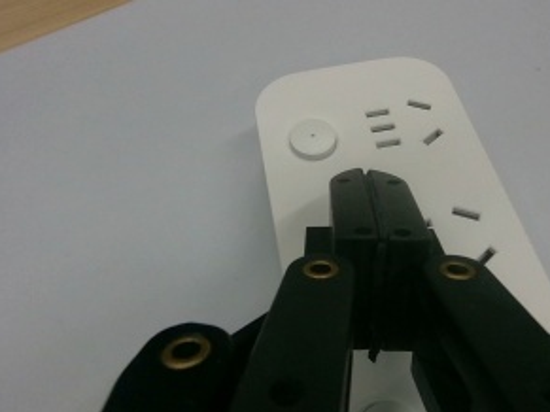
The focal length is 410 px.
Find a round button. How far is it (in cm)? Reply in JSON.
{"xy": [312, 137], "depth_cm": 13.0}
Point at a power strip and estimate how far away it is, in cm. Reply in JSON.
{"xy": [367, 116], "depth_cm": 13.6}
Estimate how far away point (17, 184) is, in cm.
16.1
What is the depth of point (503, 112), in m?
0.177
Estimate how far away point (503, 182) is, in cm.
15.9
